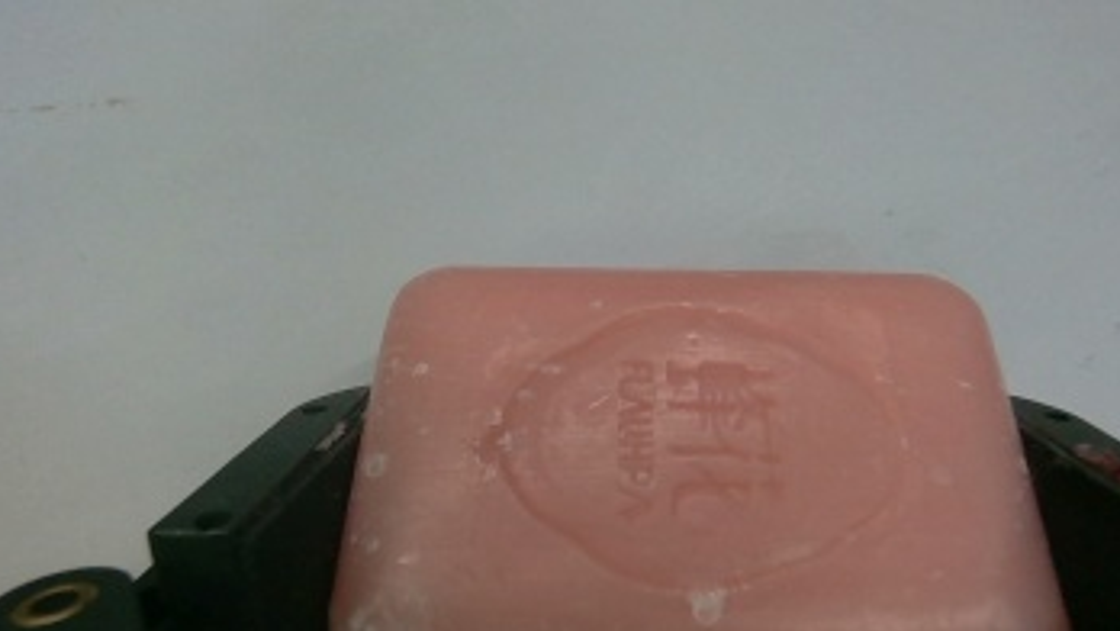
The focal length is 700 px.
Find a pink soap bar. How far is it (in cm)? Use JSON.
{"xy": [693, 513], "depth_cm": 6.5}
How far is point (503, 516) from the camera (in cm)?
6.5
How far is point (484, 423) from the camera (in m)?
0.07
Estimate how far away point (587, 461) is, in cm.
6.7
